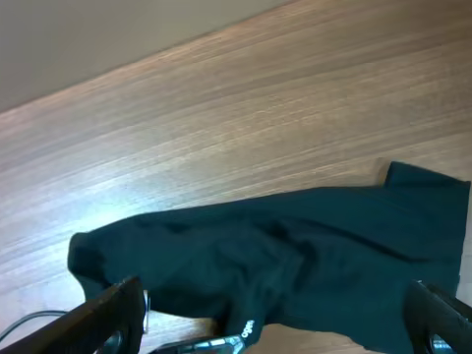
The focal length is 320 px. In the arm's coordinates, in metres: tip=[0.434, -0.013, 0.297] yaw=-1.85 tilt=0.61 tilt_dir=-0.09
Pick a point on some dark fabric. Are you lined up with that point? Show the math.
Dark fabric: at (302, 260)
Where the gripper would land, going straight down: (313, 247)
Offset right in the picture ≈ -0.013 m
Offset up in the picture ≈ -0.015 m
Picture right, in the arm's axes = (cos(yaw), sin(yaw)) = (cos(-1.85), sin(-1.85)) = (-0.276, -0.961)
Picture up, in the arm's axes = (-sin(yaw), cos(yaw)) = (0.961, -0.276)
Move = offset right * picture right + offset up * picture up = -0.013 * (-0.276, -0.961) + (-0.015) * (0.961, -0.276) = (-0.011, 0.017) m
New position = tip + move = (0.434, -0.013) + (-0.011, 0.017) = (0.423, 0.004) m
Distance to move = sqrt((-0.011)^2 + 0.017^2) = 0.02025 m
Lined up (within 0.02 m)? 0.02025 >= 0.02, so no
